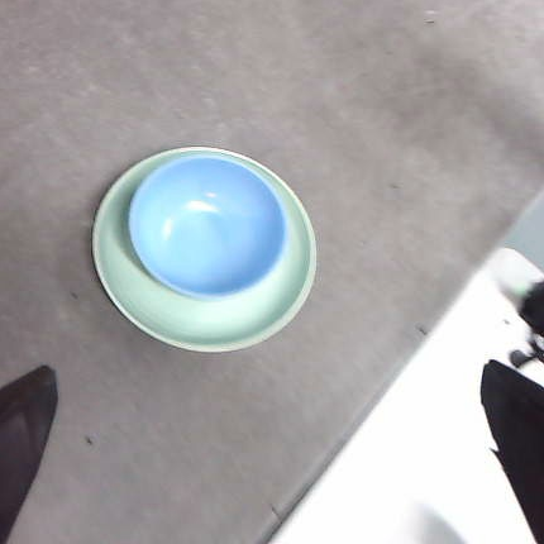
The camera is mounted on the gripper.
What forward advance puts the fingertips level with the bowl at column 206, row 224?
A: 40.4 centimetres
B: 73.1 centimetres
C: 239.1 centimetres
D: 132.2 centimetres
A
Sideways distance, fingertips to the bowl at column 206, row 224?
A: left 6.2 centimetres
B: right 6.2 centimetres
A
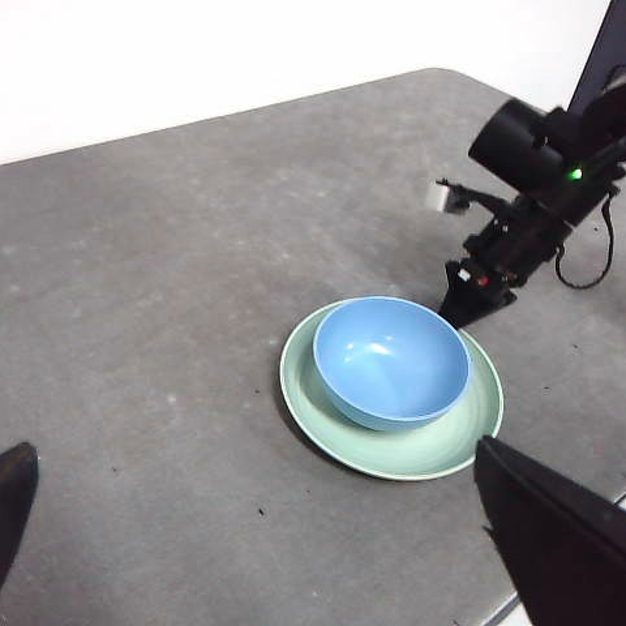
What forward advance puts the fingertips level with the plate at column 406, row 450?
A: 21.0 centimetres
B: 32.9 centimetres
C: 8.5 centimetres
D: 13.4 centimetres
B
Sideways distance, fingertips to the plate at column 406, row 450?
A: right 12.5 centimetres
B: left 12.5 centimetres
A
